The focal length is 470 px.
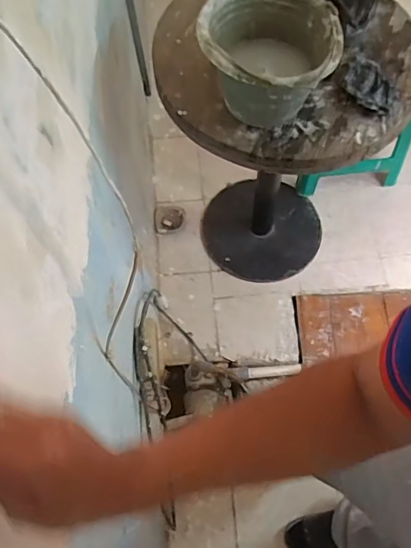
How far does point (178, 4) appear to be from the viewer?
1184 mm

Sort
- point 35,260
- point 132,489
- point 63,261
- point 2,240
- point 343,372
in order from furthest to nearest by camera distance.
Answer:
point 63,261 > point 35,260 > point 2,240 > point 343,372 > point 132,489

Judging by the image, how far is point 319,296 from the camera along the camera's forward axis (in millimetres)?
1597

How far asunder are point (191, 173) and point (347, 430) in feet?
5.328

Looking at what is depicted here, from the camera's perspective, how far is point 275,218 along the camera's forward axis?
172.5 cm

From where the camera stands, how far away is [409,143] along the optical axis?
1.793 metres

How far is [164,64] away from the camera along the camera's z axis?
1071 mm

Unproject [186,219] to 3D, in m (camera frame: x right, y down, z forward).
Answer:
(-0.061, -0.196, 1.768)

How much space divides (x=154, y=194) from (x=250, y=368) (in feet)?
2.458

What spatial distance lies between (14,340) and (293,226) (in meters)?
1.381

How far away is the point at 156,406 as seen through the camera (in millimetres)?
1068

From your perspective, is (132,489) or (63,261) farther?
(63,261)

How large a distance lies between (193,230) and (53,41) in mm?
1075

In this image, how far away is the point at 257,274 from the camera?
64.11 inches

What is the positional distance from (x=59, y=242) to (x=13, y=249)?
0.152 metres

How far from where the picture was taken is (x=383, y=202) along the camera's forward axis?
1735mm

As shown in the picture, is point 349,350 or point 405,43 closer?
point 405,43

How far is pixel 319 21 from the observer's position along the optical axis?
885 mm

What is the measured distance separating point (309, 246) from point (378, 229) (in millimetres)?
269

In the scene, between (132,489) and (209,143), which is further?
(209,143)

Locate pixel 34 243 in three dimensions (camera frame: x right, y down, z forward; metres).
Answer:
(-0.187, -0.032, 0.541)

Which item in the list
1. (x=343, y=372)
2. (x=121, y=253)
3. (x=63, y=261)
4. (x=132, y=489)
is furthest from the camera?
(x=121, y=253)

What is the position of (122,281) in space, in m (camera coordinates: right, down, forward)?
(-0.161, 0.018, 0.955)
